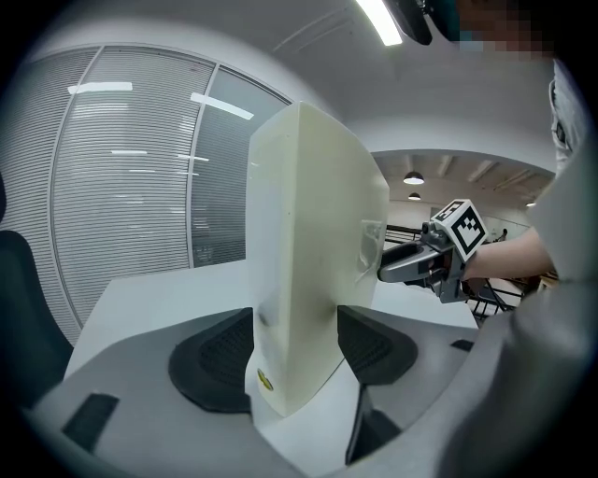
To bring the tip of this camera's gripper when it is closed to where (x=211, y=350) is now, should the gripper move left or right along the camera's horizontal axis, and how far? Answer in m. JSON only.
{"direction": "left", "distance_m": 0.044}

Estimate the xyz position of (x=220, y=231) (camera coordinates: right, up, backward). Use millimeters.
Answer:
(-635, 61, -1067)

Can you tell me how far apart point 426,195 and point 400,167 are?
99.75 inches

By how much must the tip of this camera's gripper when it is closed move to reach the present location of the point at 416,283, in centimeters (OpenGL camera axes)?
(20.5, -2.6, -9.4)

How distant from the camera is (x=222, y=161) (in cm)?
96.5

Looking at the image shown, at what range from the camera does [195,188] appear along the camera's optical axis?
865 mm

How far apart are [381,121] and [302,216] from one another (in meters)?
2.869

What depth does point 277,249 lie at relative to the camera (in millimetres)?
76

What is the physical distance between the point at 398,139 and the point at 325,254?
264.6 cm

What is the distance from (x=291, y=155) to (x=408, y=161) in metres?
4.026

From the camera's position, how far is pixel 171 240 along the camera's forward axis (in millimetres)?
795

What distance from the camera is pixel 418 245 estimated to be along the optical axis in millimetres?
220

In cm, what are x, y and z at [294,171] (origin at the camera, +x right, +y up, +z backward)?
(-0.1, 3.4, -6.6)

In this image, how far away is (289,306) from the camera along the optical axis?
0.075m

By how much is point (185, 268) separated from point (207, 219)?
0.411 meters

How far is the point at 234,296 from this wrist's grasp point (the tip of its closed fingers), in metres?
0.387

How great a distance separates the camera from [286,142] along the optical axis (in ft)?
0.215

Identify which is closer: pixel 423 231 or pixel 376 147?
pixel 423 231

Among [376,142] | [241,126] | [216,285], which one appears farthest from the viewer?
[376,142]

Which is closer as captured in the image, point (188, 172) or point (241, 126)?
point (188, 172)

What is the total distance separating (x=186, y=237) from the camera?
0.871 metres

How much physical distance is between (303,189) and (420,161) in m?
4.110

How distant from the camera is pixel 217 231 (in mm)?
1049

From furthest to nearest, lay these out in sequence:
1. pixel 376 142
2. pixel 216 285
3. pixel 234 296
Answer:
1. pixel 376 142
2. pixel 216 285
3. pixel 234 296

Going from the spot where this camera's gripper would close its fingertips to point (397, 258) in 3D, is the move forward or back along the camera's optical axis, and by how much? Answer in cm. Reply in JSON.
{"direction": "forward", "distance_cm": 14.1}

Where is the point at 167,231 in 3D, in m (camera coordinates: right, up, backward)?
(-0.897, 0.052, -0.769)

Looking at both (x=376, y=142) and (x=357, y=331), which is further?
(x=376, y=142)
